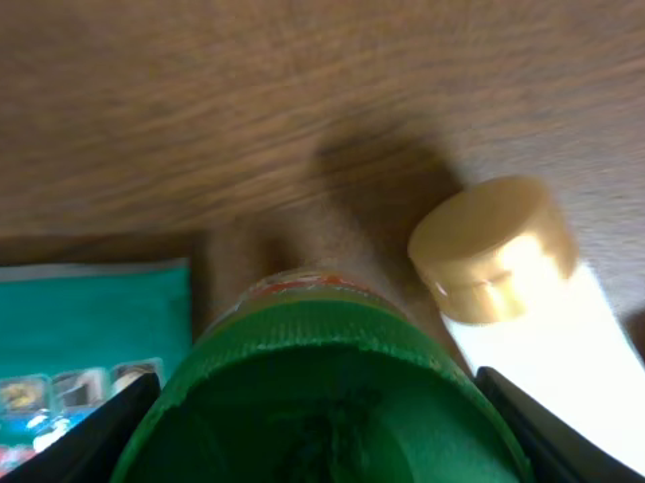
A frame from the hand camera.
> Any idea how far the surface at (621, 69) is from the surface at (518, 434) in centimeters? Number only.
15.9
> Depth reading at the surface at (550, 373) in centimeters? Number only.
14.0
> Which is farther away in this picture, the surface at (621, 69) or the surface at (320, 336)?
surface at (621, 69)
> By what amount is the surface at (3, 436) deeper than the surface at (518, 434) in centimeters? Number only.
6.6
